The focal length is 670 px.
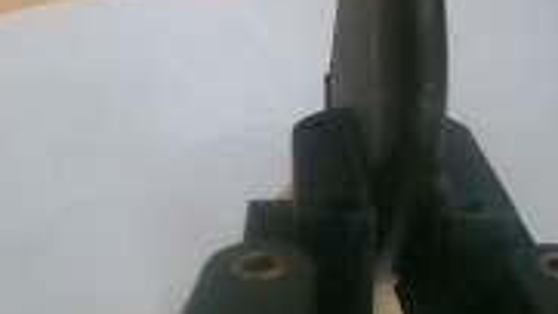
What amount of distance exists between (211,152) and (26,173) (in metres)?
0.074

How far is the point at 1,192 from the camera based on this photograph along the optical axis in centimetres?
24.6

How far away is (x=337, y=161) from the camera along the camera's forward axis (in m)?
0.100

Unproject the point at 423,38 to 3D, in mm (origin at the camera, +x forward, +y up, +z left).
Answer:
(85, 15, -18)

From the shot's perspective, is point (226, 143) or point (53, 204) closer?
point (53, 204)

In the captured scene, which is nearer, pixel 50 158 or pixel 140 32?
pixel 50 158

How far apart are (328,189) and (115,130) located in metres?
0.200

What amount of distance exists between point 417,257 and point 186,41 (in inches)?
9.66

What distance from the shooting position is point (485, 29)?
0.422 m

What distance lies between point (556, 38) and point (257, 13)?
0.221m

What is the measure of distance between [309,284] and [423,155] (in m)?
0.024

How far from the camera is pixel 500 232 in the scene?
0.275ft

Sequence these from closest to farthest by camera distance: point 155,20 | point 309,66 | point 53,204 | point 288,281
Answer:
point 288,281
point 53,204
point 155,20
point 309,66

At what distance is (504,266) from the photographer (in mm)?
80

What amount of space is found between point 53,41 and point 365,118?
225 millimetres

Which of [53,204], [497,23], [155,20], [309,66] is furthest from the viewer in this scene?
[497,23]

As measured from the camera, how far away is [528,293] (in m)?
0.073

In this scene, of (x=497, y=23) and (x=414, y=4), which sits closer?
(x=414, y=4)

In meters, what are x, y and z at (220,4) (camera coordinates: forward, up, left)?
(0.343, 0.074, 0.028)

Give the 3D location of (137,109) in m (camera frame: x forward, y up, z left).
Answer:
(0.289, 0.019, 0.058)

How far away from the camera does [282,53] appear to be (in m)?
0.339

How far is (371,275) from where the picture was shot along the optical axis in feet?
0.285

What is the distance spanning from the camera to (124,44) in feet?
1.003
